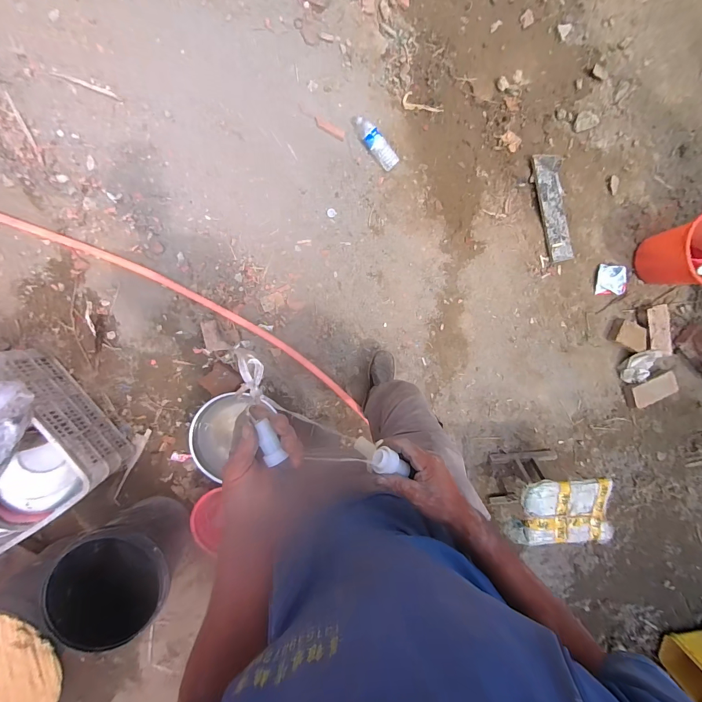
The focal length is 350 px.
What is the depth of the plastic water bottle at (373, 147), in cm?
130.9
